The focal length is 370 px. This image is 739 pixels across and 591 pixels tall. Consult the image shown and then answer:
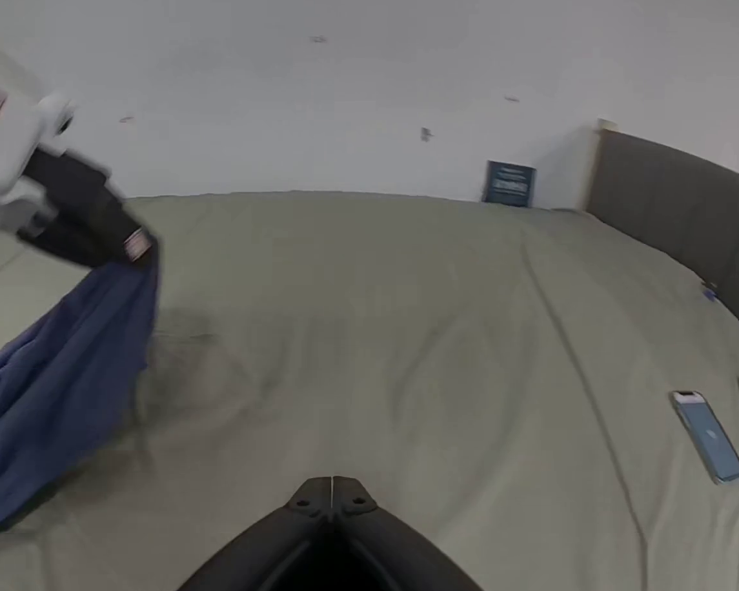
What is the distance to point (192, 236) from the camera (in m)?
0.67

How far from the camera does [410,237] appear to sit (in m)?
0.72

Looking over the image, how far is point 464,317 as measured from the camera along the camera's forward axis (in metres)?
0.48

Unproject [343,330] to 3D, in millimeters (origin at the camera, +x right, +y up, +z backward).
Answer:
(-31, -41, -433)

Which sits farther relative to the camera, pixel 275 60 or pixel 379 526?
pixel 275 60

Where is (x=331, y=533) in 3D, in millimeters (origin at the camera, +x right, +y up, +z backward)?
(-9, -60, -79)

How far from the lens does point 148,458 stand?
24.7 centimetres

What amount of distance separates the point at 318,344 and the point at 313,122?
870mm

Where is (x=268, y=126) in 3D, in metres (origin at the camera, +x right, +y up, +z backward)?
(-0.300, 0.528, -1.030)

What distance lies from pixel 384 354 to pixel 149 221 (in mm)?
683

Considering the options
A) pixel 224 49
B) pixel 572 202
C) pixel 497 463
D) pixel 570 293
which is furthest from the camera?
pixel 572 202

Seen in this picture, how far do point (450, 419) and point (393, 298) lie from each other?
0.705 ft

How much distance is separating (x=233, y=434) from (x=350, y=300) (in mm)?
250

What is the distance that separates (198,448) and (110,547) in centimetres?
11.3

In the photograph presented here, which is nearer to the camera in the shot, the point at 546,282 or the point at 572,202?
the point at 546,282

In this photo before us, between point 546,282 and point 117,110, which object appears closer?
point 546,282

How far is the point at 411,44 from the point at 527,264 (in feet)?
2.52

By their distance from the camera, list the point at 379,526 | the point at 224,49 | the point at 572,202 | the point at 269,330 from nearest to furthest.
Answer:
the point at 379,526
the point at 269,330
the point at 224,49
the point at 572,202

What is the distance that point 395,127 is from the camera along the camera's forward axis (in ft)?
3.49

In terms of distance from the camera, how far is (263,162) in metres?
1.08

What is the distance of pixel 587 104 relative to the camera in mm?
1027

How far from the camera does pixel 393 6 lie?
0.88 meters

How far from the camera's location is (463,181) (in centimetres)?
115.7
